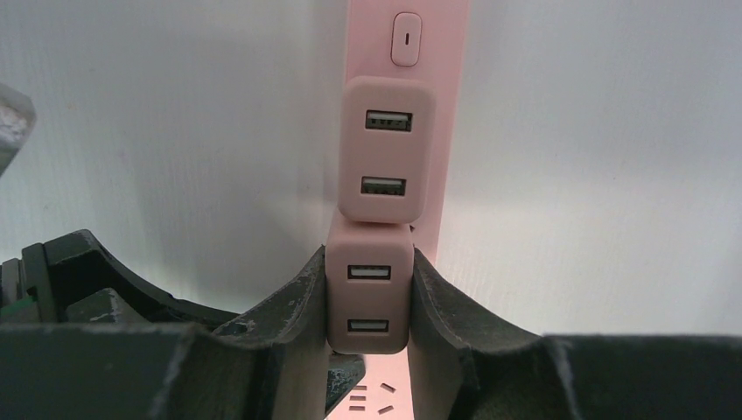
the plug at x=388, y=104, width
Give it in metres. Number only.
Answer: 0.025
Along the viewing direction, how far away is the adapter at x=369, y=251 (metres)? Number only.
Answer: 0.109
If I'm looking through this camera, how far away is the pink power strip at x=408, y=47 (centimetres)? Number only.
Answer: 13.6
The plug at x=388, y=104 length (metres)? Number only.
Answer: 0.040
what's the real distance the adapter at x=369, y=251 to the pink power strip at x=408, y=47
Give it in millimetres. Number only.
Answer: 77
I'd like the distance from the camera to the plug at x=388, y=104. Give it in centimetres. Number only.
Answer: 10.1
